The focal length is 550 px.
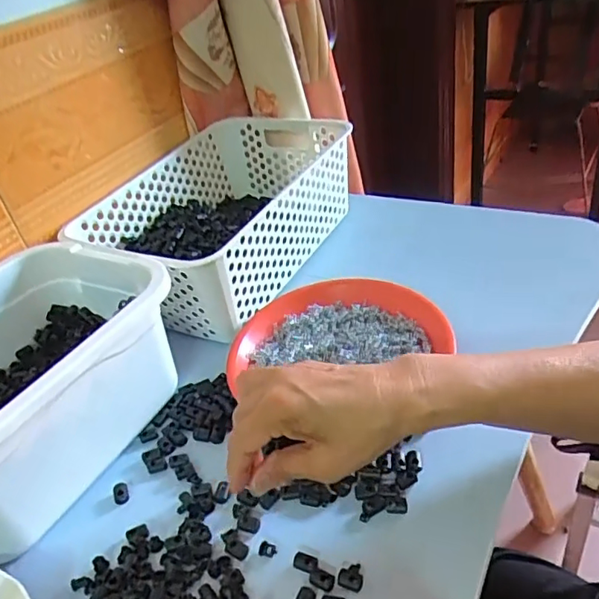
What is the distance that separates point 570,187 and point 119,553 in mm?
1874

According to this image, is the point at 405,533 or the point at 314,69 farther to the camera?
the point at 314,69

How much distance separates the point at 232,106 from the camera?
2.318ft

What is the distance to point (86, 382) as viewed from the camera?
393 millimetres

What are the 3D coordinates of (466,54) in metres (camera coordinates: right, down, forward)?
(0.452, -0.664, 1.493)

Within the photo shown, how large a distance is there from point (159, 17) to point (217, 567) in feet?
1.804

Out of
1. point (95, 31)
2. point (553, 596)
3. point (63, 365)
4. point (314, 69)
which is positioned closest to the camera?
point (63, 365)

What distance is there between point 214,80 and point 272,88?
2.76 inches

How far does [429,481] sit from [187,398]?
0.222m

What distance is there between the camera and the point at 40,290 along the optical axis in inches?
20.71

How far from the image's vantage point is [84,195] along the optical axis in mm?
575

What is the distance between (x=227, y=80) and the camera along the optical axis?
68.0cm

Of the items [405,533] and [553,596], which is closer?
[405,533]

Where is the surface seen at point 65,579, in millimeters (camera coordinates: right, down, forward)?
(-157, 188, 370)

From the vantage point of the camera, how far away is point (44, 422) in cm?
37.2

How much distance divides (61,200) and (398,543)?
446 millimetres

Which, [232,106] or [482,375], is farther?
[232,106]

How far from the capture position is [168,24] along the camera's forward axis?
0.613m

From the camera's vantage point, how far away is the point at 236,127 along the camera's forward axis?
2.339 feet

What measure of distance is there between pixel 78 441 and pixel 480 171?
1.812m

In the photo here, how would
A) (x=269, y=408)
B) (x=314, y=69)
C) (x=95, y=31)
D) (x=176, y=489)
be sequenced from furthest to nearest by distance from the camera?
1. (x=314, y=69)
2. (x=95, y=31)
3. (x=176, y=489)
4. (x=269, y=408)

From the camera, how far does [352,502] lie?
38.9cm

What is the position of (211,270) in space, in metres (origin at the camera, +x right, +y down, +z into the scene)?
(-0.077, -0.026, 0.481)
